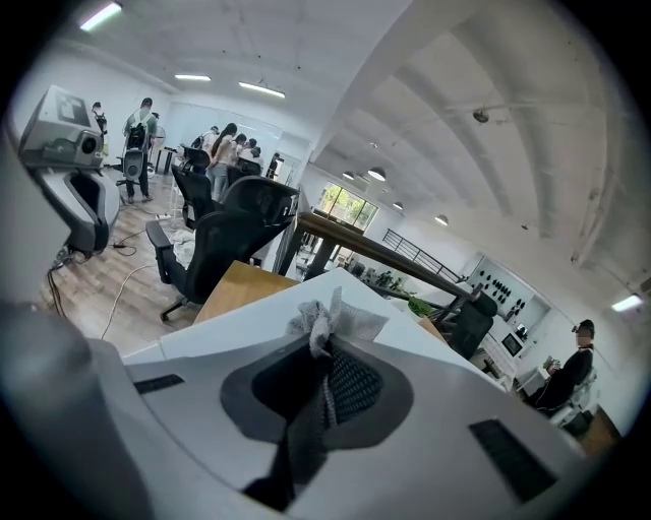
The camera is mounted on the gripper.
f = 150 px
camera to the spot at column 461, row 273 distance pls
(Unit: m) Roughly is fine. 4.49 metres.
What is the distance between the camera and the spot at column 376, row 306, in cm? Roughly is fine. 23 centimetres.
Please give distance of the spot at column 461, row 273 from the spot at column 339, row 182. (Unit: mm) 5993 millimetres.
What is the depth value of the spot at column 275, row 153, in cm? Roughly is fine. 416 centimetres.
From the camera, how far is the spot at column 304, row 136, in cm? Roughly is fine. 396 centimetres.
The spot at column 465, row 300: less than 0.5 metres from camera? No.
